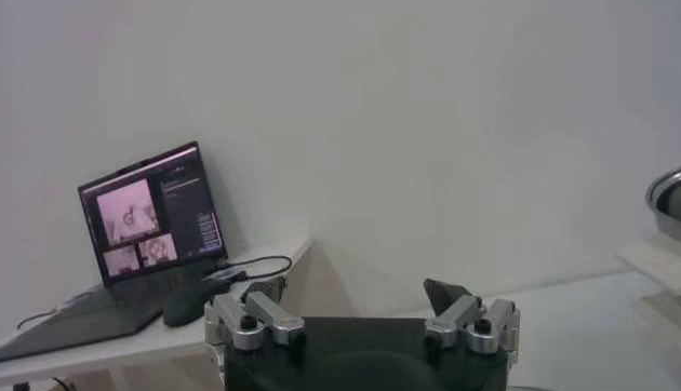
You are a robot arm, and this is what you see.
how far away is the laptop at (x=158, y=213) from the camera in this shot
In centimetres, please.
78.4
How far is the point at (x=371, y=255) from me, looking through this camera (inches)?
28.3
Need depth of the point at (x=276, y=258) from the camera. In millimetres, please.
633
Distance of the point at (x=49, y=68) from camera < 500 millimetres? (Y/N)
N
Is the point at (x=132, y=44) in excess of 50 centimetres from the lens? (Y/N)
Y
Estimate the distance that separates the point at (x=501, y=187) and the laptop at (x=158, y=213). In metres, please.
0.708
